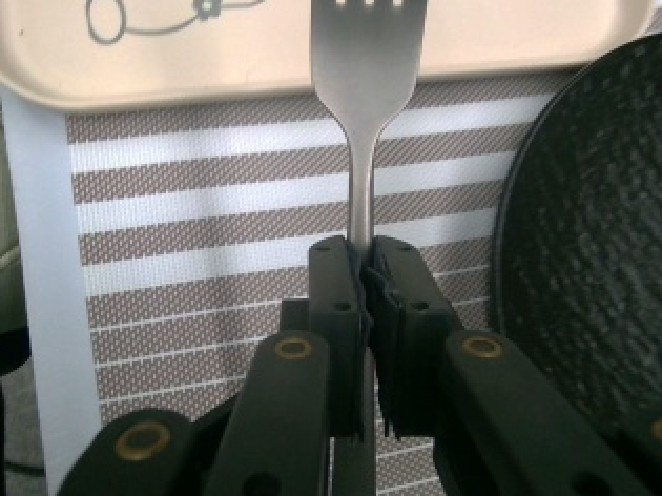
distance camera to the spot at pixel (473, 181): 19.1 cm.
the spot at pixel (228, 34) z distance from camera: 17.5 cm.
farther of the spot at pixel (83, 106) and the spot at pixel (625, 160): The spot at pixel (625, 160).
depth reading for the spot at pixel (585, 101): 17.8 cm.
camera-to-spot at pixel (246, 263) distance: 17.1 cm.
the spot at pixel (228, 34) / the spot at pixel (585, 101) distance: 14.1 cm.
